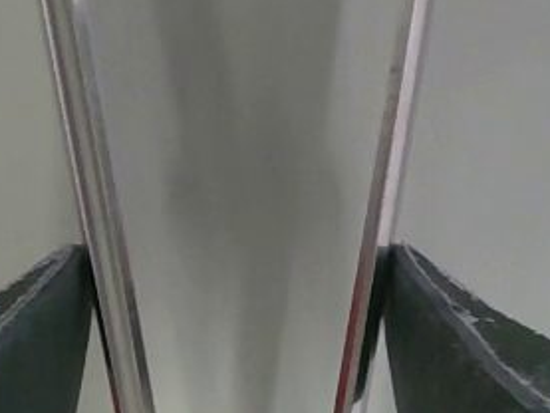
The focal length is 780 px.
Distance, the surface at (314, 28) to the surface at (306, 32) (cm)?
0.2 centimeters
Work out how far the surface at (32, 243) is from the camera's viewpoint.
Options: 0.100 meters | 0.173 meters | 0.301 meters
0.173 meters
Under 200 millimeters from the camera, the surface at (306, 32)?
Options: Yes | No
Yes
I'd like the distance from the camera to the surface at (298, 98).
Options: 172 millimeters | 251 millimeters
172 millimeters
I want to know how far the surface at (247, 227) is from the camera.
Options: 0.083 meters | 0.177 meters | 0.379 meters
0.177 meters
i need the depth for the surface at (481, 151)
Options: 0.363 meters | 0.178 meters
0.178 meters
